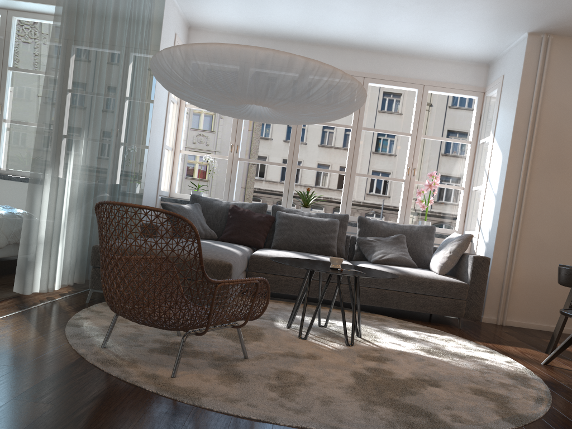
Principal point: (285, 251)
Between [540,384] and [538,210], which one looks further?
[538,210]

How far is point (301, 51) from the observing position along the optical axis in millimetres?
5660

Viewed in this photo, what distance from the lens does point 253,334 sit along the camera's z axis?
9.92 ft

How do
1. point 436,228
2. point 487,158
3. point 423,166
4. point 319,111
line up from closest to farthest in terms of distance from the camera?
point 319,111 → point 487,158 → point 436,228 → point 423,166

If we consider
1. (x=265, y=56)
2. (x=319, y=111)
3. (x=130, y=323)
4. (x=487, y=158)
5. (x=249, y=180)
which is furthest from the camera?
(x=249, y=180)

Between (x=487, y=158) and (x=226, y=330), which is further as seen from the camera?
(x=487, y=158)

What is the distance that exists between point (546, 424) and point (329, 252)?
2.91 metres

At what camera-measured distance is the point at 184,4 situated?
507cm

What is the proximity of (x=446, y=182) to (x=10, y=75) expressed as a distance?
178 ft

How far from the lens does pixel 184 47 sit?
2.78 metres

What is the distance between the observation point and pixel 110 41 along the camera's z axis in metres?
3.64

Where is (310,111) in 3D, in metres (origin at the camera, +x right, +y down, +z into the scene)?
(0.16, -0.91, 3.23)

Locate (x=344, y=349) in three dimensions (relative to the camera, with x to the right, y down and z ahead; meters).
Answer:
(0.35, 0.59, 2.95)

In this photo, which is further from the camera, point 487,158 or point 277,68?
point 487,158

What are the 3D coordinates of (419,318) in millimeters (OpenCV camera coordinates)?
(1226, 617, 4547)

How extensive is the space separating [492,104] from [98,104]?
27.3m

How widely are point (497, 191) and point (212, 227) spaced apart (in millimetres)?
2872

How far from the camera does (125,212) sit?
208 cm

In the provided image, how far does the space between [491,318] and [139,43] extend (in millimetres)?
4111

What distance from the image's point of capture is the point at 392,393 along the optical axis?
2.29 meters

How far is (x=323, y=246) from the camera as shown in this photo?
4.89 metres

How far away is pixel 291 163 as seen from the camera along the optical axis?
5.74m

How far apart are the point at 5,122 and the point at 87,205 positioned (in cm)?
114
